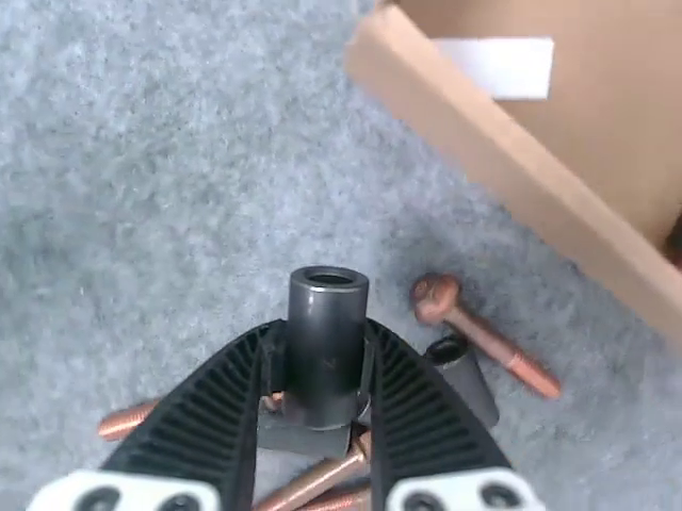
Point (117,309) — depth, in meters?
about 0.170 m
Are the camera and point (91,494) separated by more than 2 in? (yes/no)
yes
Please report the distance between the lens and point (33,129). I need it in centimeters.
about 15.2 cm
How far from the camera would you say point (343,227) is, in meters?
about 0.170 m
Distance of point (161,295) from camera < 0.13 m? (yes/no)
no
